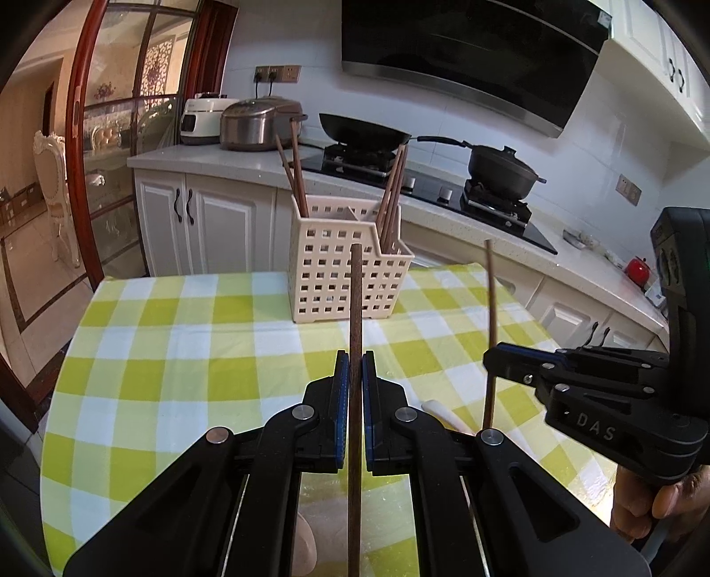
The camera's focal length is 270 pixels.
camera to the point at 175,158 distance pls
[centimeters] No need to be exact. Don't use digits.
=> Seventy centimetres.
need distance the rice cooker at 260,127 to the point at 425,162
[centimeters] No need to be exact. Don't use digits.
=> Sixty-eight centimetres.
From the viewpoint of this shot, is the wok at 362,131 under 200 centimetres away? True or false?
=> True.
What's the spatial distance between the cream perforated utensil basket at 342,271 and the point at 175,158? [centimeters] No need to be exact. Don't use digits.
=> Eighty-four centimetres.
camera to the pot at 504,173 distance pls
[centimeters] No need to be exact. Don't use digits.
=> Sixty-five centimetres.
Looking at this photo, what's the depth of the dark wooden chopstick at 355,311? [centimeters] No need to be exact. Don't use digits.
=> Fifteen centimetres.
